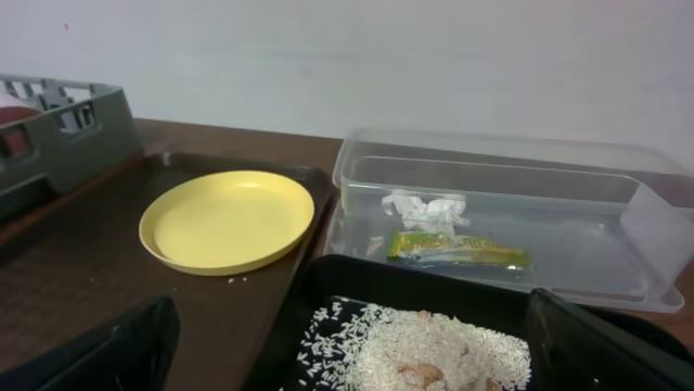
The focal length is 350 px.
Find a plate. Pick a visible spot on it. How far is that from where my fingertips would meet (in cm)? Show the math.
Where the fingertips would meet: pixel (343, 323), depth ≈ 9.5 cm
Plate: pixel (228, 222), depth ≈ 40.0 cm
Forward = object depth − fingertip depth = 40.0 − 9.5 = 30.5 cm
Right of the fingertips ≈ -13.1 cm
Down from the fingertips ≈ -0.3 cm
Distance = √(forward² + right² + down²) = √(30.5² + (-13.1)² + (-0.3)²) = 33.2 cm
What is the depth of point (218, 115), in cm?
65.1
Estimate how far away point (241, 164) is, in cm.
51.9
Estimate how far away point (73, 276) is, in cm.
32.5
